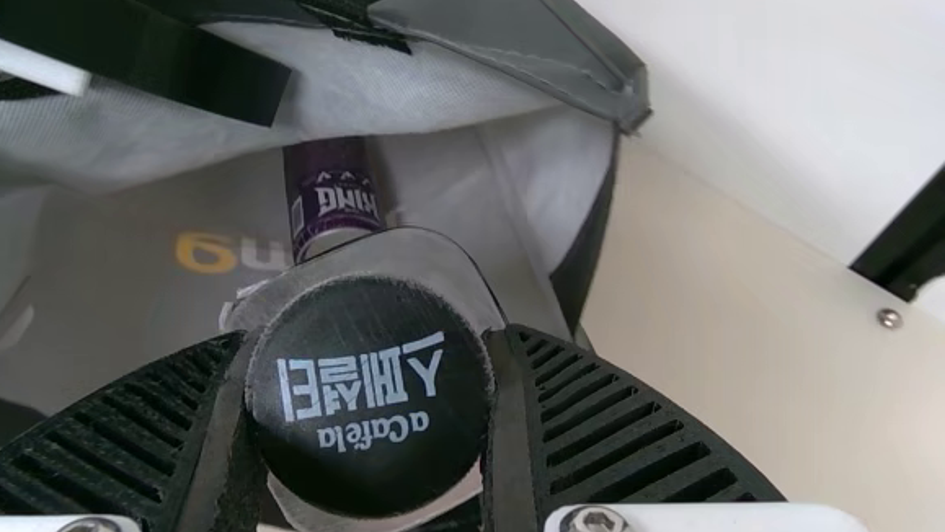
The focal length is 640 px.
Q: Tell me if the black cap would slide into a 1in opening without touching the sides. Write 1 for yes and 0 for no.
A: 0
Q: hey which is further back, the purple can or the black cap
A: Looks like the purple can.
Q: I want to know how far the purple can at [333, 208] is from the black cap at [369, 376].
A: Estimated: 10.8in.
